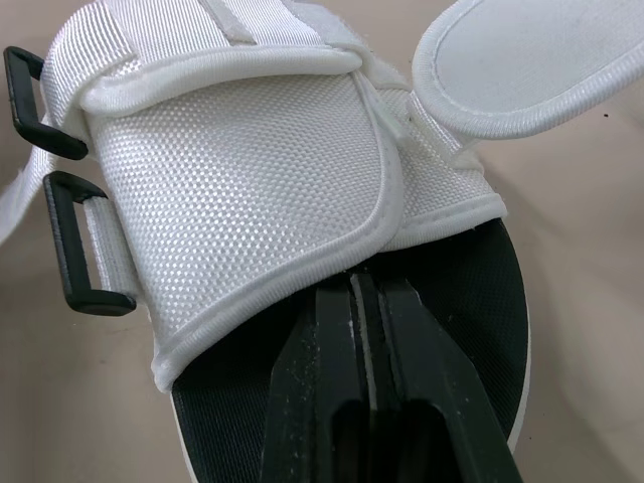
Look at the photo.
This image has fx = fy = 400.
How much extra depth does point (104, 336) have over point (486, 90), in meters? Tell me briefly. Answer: 0.046 m farther.
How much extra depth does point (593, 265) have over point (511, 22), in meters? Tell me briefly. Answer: 0.042 m farther.
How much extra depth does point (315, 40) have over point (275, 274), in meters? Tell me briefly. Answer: 0.021 m farther.
